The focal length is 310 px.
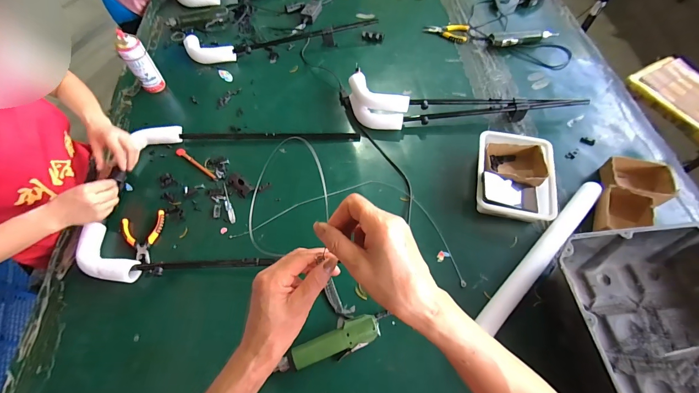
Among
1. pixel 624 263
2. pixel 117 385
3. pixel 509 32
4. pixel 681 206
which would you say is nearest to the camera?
pixel 117 385

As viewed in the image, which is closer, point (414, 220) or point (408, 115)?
point (414, 220)

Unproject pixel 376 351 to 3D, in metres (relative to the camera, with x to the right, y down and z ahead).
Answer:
(0.054, 0.316, 0.635)

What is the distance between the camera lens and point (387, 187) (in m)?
0.821

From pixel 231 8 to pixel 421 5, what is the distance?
754 millimetres

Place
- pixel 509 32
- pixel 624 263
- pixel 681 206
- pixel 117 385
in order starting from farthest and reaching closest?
pixel 509 32 > pixel 681 206 > pixel 624 263 > pixel 117 385

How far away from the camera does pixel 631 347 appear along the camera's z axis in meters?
0.624

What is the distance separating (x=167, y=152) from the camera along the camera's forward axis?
2.933 feet

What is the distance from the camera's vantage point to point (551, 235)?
2.405 feet

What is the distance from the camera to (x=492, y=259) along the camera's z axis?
2.408ft

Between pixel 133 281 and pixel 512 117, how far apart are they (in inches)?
42.68

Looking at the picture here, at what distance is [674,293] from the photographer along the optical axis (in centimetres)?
69.3

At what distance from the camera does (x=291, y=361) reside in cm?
60.0

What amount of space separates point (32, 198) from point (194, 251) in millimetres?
370

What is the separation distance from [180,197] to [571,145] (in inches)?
43.44

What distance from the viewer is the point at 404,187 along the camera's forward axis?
0.834 m

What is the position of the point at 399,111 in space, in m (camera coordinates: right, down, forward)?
(0.145, -0.245, 0.897)

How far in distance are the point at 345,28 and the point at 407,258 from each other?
3.562 feet

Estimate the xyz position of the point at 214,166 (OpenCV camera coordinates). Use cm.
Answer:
(-37.6, -8.4, 86.6)

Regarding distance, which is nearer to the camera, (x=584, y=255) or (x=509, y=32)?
(x=584, y=255)

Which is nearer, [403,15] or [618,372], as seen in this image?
[618,372]

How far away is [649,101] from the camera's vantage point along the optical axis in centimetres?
127.2

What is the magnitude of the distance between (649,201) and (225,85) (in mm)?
1228
